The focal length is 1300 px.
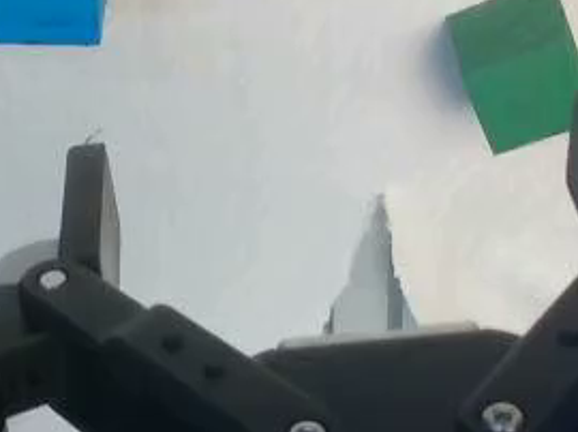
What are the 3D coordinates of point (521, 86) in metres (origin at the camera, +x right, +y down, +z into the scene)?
(0.100, -0.056, 0.588)

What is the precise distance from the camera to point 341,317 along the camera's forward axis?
75.5 cm

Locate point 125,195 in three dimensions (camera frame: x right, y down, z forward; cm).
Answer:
(-8.7, -1.1, 68.9)

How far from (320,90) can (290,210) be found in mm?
79

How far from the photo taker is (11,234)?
0.705 meters

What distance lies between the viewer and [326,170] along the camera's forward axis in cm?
68.3

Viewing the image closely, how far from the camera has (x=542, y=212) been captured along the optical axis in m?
0.709

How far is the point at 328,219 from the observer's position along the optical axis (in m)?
0.706

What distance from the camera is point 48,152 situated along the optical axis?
0.667 meters

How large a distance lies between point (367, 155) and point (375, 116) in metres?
0.025

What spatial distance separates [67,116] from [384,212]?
17.6 cm

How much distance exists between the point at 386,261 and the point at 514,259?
0.227 ft

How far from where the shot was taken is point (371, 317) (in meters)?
0.757

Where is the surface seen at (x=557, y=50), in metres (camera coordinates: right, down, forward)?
(0.113, -0.070, 0.580)

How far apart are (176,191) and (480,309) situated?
192 millimetres

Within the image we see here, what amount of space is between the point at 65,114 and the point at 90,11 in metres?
0.107

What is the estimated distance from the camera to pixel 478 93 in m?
0.590

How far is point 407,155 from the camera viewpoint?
67.8 cm
